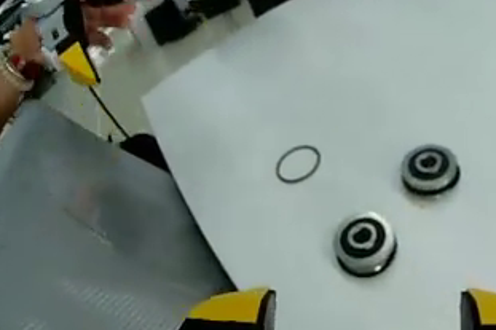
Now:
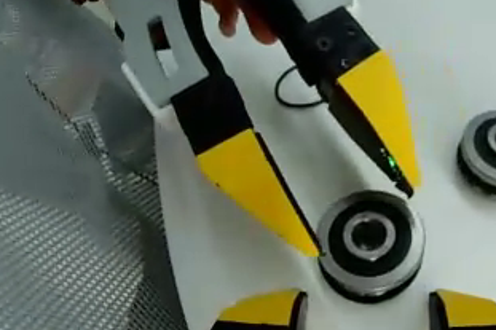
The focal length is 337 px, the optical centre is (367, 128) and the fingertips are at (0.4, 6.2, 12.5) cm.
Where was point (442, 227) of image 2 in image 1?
[404, 223]
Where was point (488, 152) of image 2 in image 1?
[417, 172]
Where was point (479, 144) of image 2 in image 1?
[411, 169]
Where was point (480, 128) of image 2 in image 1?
[411, 159]
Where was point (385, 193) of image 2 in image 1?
[364, 215]
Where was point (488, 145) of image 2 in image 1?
[416, 169]
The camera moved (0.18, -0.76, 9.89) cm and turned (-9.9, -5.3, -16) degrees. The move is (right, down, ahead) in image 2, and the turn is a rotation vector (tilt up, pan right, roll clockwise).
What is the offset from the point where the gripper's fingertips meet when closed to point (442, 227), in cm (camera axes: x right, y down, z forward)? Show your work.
In image 1: (404, 223)
Lens distortion: small
With the camera's turn undone = (404, 223) rotated by (9.9, 5.3, 16) degrees = (415, 174)
Shift in y = 174 - 227 = -53 px
Pixels from centre = 174 - 128 = 46 px
Depth = (focal length × move down - pixels from centre × move ahead) / shift = (337 × (-0.76) - 46 × 9.89) / (-53) = (-256.12 - 454.94) / (-53) = -711.06 / (-53) = 13.4 cm
Right of the camera ≈ 3.1 cm
Down from the camera ≈ 4.1 cm
Offset = (right, down, depth) - fingertips = (3.1, 4.1, 13.4) - (0.4, 6.2, 12.5) = (2.7, -2.1, 0.9) cm
Would closing now pinch that exact spot? no
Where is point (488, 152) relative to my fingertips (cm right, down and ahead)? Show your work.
In image 1: (417, 172)
Lens distortion: too large to triangulate
Estimated depth ≈ 14.0 cm
Right of the camera ≈ 5.3 cm
Down from the camera ≈ 1.0 cm
Offset = (right, down, depth) - fingertips = (5.3, 1.0, 14.0) - (0.4, 6.2, 12.5) = (4.9, -5.2, 1.5) cm
Would closing now pinch that exact spot? no
